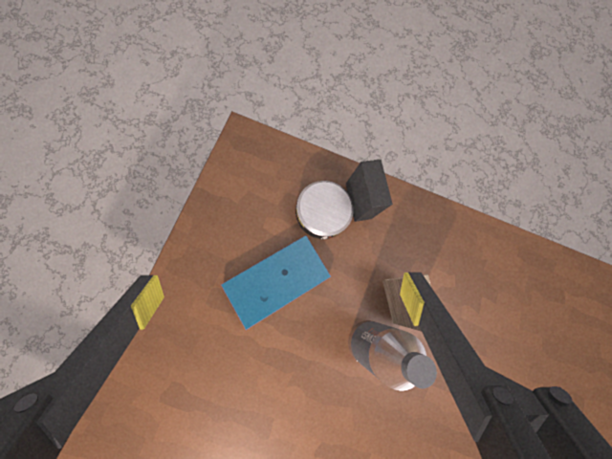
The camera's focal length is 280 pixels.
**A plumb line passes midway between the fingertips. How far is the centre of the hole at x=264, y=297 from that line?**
19 millimeters

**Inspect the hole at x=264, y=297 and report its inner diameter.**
11 millimeters

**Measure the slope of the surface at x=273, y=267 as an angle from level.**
0°

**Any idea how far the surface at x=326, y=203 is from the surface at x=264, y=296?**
161 millimeters

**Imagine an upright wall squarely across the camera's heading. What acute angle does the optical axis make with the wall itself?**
14°

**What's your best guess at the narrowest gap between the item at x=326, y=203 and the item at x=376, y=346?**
133 millimeters

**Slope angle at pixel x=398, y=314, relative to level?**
90°

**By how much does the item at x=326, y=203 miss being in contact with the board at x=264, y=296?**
6 millimeters

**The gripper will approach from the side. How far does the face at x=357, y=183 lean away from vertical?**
0°

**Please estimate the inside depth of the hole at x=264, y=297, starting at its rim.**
3 millimeters

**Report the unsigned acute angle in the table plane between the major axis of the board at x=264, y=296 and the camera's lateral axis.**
31°

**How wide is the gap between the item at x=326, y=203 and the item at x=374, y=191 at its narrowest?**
6 millimeters

